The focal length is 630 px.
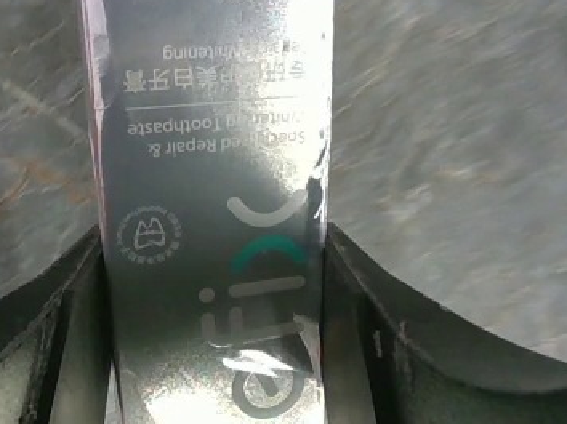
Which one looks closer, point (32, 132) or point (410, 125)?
point (32, 132)

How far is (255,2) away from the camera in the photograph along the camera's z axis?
109mm

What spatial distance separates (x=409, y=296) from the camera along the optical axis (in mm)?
100

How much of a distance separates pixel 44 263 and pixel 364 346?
6.07 inches

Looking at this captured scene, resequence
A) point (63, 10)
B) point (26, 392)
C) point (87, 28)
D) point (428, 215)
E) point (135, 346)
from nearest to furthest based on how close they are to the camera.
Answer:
point (26, 392), point (87, 28), point (135, 346), point (63, 10), point (428, 215)

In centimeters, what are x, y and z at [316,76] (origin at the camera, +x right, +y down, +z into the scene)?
(0.6, -2.5, 11.7)

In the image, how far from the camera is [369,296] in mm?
99

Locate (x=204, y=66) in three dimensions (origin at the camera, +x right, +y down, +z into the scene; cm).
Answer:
(-1.4, -2.6, 11.0)

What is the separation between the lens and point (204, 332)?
128 mm

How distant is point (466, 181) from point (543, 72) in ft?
0.235

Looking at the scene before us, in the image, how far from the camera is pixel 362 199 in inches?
11.00

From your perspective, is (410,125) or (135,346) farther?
(410,125)

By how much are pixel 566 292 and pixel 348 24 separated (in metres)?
0.205

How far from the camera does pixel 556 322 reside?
363mm

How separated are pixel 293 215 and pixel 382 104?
163mm

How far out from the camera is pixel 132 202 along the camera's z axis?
0.114m

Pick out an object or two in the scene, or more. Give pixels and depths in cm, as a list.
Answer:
- silver toothpaste box (209, 95): 11.2 cm

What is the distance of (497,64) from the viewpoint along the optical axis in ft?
1.002
